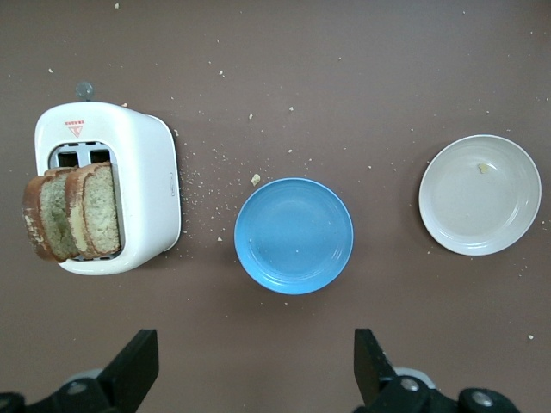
the blue plate at pixel 294,225 how wide
Roughly is fine.
Answer: 8 inches.
From the camera's point of view, is the bread slice at pixel 89,185 or the blue plate at pixel 294,225 farther away?
Answer: The blue plate.
